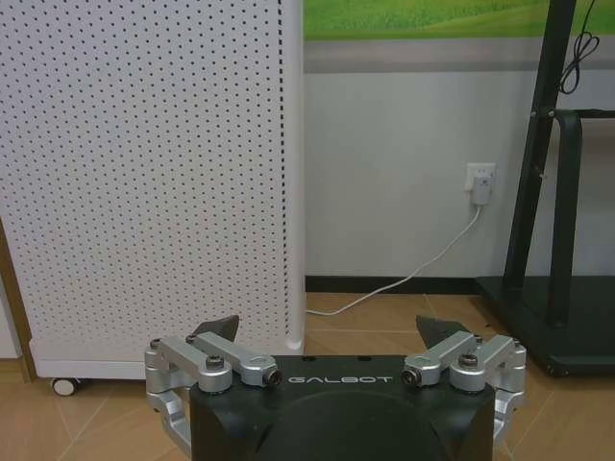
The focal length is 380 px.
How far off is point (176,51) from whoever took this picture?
58.9 centimetres.
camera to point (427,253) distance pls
122.4 centimetres.
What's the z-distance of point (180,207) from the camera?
66.8 centimetres.
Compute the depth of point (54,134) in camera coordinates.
63.7 centimetres.
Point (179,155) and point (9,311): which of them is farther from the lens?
Point (9,311).
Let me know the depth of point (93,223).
68.4 centimetres.
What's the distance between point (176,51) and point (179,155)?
16.1 centimetres.
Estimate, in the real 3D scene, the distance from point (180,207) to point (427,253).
83.2 centimetres.
